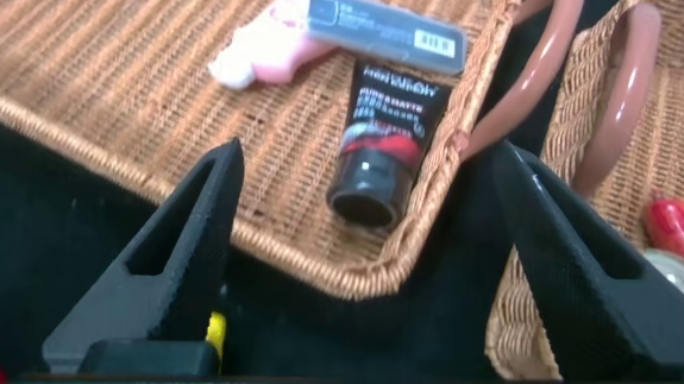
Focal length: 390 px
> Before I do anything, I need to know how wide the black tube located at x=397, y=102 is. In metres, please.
0.050 metres, roughly.
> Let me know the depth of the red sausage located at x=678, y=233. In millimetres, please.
It's about 245 millimetres away.
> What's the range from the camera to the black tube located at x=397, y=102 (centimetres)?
26.2 centimetres, roughly.
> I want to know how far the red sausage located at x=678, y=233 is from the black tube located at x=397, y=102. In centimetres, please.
That's roughly 19.8 centimetres.
